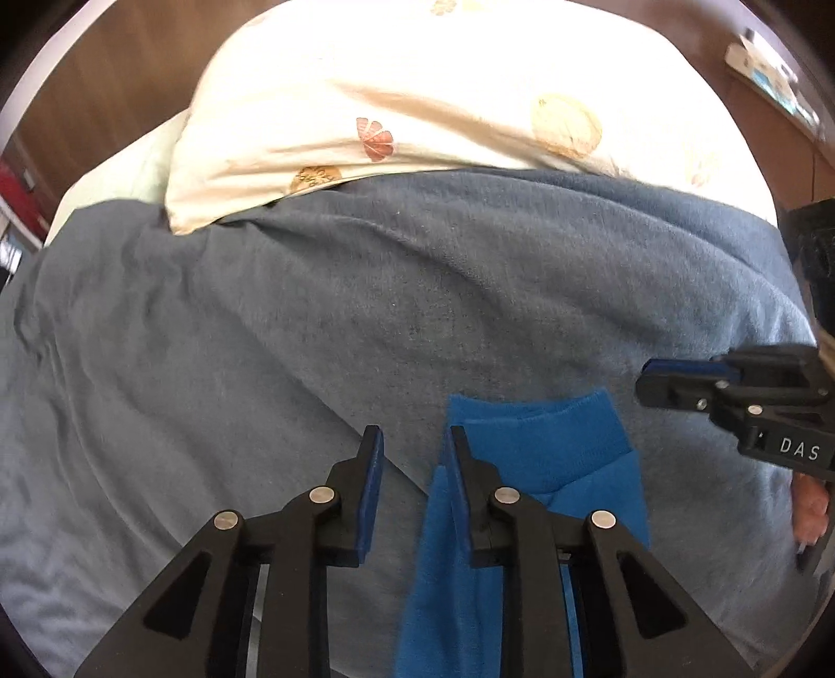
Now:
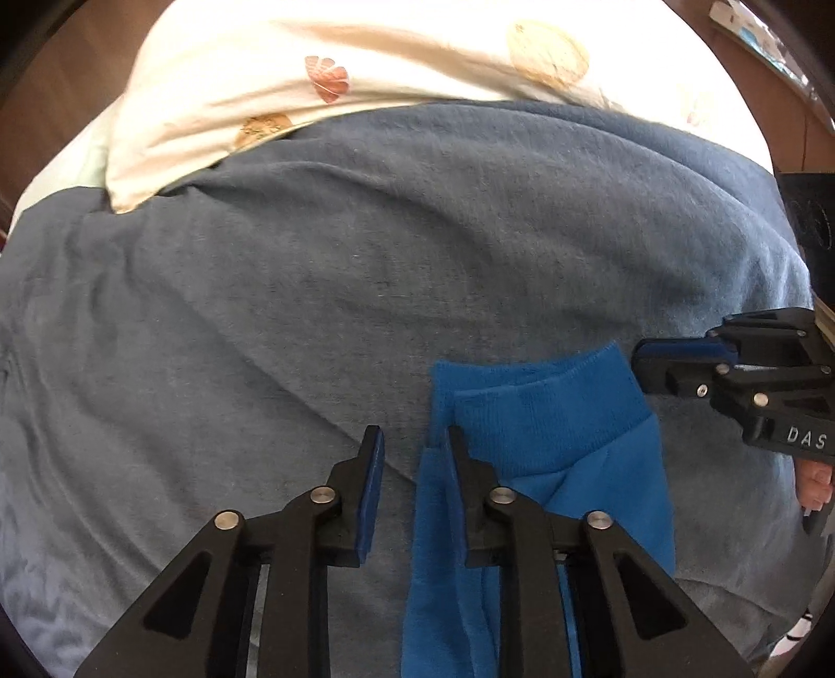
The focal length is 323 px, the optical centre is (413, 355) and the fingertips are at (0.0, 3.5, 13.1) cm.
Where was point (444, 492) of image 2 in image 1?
[449, 501]
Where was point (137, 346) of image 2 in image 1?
[188, 356]
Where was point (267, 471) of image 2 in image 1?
[304, 474]
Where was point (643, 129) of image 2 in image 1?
[648, 194]
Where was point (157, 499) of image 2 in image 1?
[194, 490]
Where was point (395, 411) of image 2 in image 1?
[415, 434]
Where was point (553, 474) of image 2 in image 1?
[544, 494]
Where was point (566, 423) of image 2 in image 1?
[558, 452]
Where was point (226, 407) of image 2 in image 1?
[271, 418]
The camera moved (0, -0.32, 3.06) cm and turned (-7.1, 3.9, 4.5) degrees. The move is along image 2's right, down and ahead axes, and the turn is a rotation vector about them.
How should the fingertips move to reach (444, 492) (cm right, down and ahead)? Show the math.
In image 1: (449, 501)
Lens distortion: too large to triangulate
Estimated depth ≈ 11.6 cm
Right of the camera ≈ 1.2 cm
Down from the camera ≈ 5.3 cm
From the fingertips = (right, down, depth) - fingertips = (1.2, 5.3, 11.6) - (0.0, 3.5, 13.1) = (1.2, 1.8, -1.5) cm
Between the fingers? maybe
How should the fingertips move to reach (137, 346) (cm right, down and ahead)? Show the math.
In image 1: (188, 356)
Lens distortion: too large to triangulate
Estimated depth ≈ 13.7 cm
Right of the camera ≈ -16.2 cm
Down from the camera ≈ -0.5 cm
From the fingertips = (right, down, depth) - fingertips = (-16.2, -0.5, 13.7) - (0.0, 3.5, 13.1) = (-16.2, -4.0, 0.6) cm
Between the fingers? no
